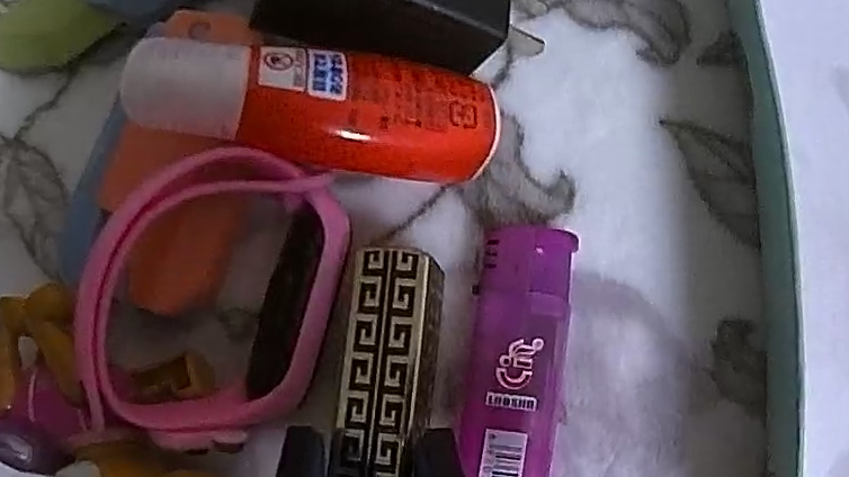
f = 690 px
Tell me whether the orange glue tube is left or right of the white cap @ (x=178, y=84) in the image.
right
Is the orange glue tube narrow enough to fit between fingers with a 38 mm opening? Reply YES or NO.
YES
